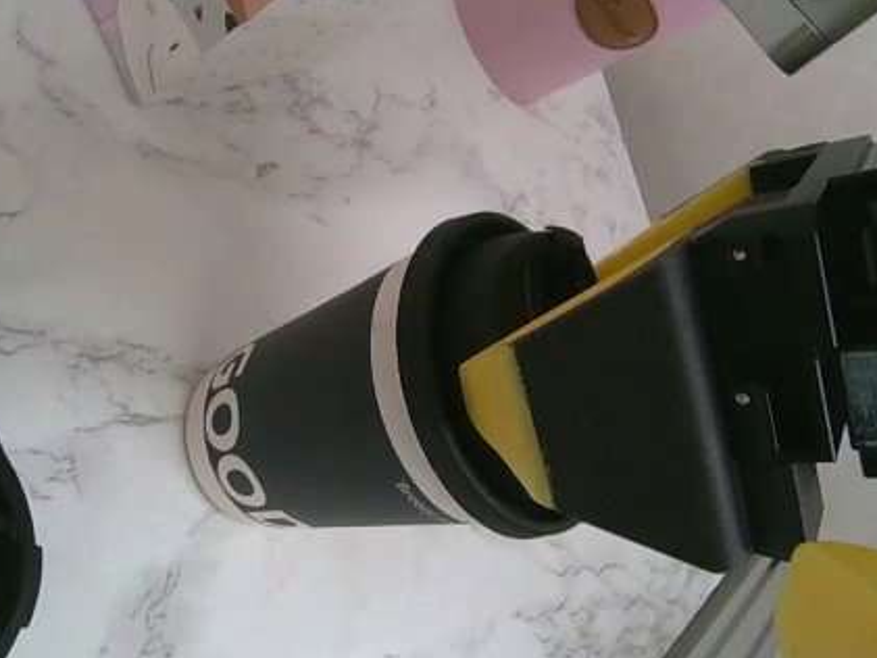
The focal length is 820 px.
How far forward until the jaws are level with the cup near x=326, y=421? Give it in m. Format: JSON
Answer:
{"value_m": 0.109}
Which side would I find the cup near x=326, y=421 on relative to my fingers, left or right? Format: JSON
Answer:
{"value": "left"}
